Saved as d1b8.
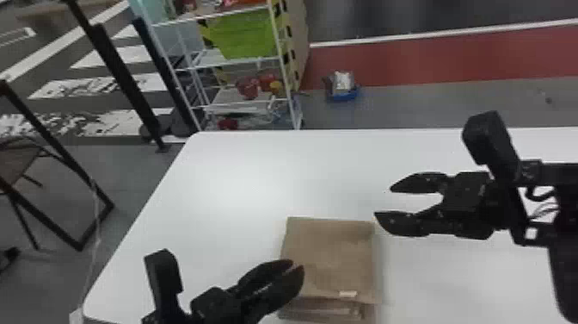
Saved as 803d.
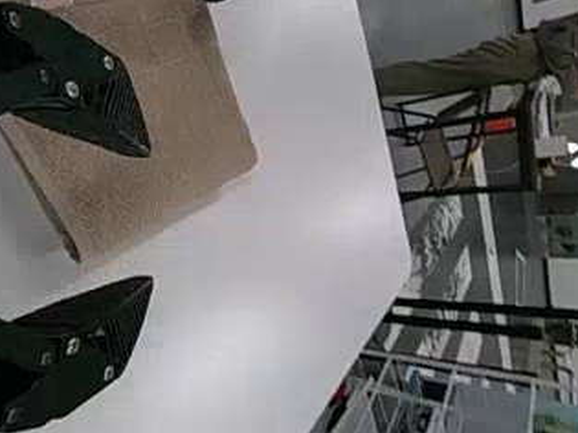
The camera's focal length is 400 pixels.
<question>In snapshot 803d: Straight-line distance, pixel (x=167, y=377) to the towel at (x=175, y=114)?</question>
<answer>22.0 centimeters</answer>
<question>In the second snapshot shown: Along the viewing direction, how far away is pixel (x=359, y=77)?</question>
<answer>65.7 centimeters</answer>
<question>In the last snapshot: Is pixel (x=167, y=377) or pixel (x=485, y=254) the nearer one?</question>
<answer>pixel (x=167, y=377)</answer>
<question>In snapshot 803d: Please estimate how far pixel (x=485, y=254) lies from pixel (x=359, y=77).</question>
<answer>498.6 centimeters</answer>
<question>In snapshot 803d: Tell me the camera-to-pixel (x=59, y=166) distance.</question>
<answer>25.4 centimeters</answer>
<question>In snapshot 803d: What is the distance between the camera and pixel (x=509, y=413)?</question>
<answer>167.0 centimeters</answer>
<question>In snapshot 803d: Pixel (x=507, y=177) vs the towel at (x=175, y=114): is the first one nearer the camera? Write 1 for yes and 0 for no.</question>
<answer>0</answer>
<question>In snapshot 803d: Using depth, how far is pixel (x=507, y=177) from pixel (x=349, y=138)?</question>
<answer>545.3 centimeters</answer>
